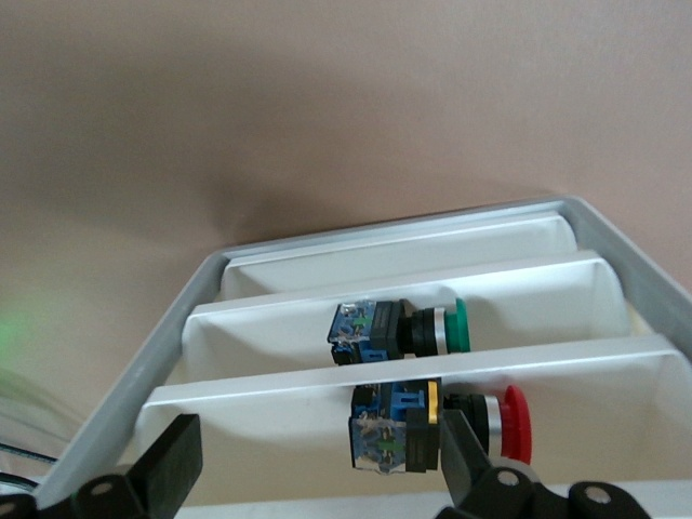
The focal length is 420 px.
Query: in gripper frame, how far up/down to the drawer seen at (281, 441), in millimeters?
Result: 34 millimetres down.
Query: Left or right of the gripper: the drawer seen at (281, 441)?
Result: Left.
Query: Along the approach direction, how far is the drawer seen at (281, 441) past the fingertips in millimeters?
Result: 50 millimetres.
